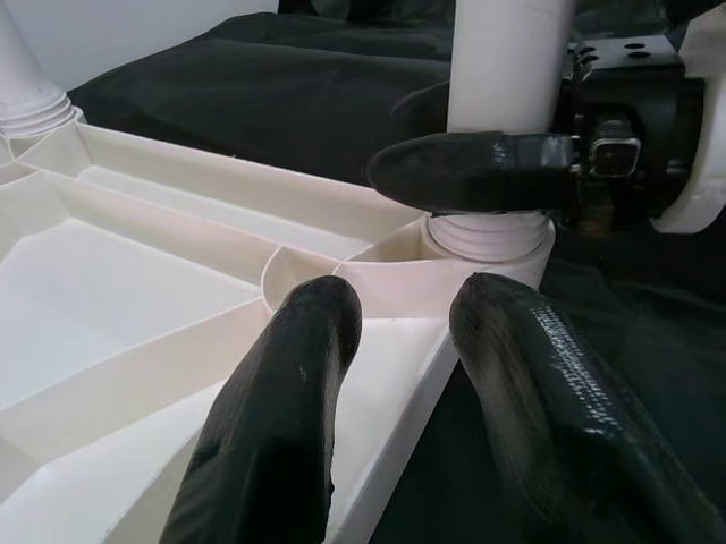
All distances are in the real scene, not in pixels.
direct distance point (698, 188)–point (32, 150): 34 cm
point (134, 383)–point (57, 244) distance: 14 cm
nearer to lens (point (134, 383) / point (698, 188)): point (698, 188)
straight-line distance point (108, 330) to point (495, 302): 18 cm
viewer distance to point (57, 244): 26 cm
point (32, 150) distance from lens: 28 cm
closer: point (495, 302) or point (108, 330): point (495, 302)
